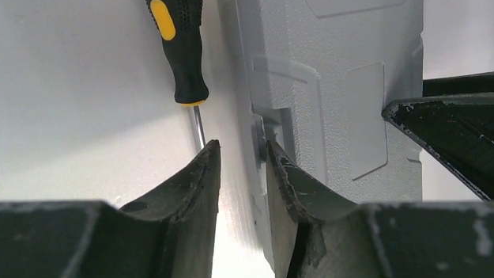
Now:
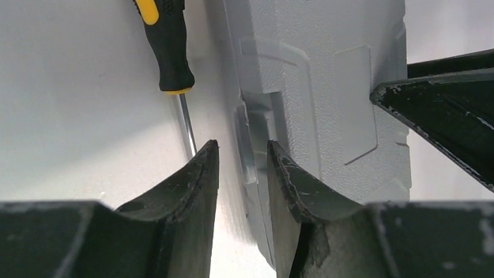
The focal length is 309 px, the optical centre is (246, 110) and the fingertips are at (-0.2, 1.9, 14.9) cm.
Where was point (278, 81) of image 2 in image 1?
[288, 97]
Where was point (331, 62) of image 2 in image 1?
[342, 79]
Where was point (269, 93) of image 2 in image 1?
[279, 109]
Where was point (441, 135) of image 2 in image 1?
[453, 156]
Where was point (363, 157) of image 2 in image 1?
[372, 173]
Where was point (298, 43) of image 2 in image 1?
[309, 60]
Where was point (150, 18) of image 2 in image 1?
[168, 34]
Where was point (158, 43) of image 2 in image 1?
[174, 58]
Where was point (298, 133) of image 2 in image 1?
[306, 149]
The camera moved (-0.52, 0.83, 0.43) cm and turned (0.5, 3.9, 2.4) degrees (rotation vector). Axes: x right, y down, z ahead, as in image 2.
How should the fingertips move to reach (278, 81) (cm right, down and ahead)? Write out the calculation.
In image 1: (288, 97)
Lens distortion: small
Without the rotation = (288, 97) rotated by (-0.5, -3.9, -2.4) degrees = (266, 98)
Parallax in y = 98 - 81 = 17 px
Pixels from centre = 98 - 110 = -12 px
Depth = (focal length × move down - pixels from centre × move ahead) / parallax = (309 × 0.83 - (-12) × 0.43) / 17 = (256.47 - (-5.16)) / 17 = 261.63 / 17 = 15.4 cm
Right of the camera = (x - centre x) × depth / focal length = (278 - 246) × 15.4 / 309 = 1.6 cm
Down from the camera = (y - centre y) × depth / focal length = (81 - 110) × 15.4 / 309 = -1.4 cm
Offset = (right, down, depth) - fingertips = (1.6, -1.4, 15.4) - (-0.2, 1.9, 14.9) = (1.8, -3.3, 0.5) cm
If I closed now, would that point be between the fingertips? no
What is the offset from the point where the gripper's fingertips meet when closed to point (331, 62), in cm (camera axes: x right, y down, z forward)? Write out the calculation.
In image 1: (342, 79)
Lens distortion: small
Without the rotation = (342, 79) rotated by (-0.5, -3.9, -2.4) degrees = (318, 79)
Parallax in y = 79 - 62 = 17 px
Pixels from centre = 79 - 110 = -31 px
Depth = (focal length × move down - pixels from centre × move ahead) / parallax = (309 × 0.83 - (-31) × 0.43) / 17 = (256.47 - (-13.33)) / 17 = 269.8 / 17 = 15.9 cm
Right of the camera = (x - centre x) × depth / focal length = (331 - 246) × 15.9 / 309 = 4.4 cm
Down from the camera = (y - centre y) × depth / focal length = (62 - 110) × 15.9 / 309 = -2.5 cm
Offset = (right, down, depth) - fingertips = (4.4, -2.5, 15.9) - (-0.2, 1.9, 14.9) = (4.6, -4.4, 1.0) cm
If I closed now, would that point be between the fingertips? no
